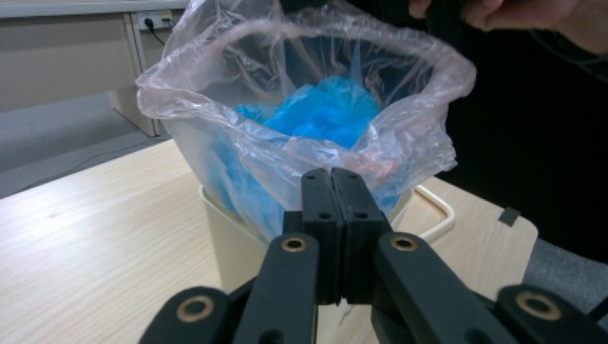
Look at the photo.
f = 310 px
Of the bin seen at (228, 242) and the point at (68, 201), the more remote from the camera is the point at (68, 201).
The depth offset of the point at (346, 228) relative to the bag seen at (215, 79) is -5.7 inches.
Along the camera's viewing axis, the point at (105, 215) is 16.8 inches out.
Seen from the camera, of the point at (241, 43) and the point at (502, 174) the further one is the point at (502, 174).
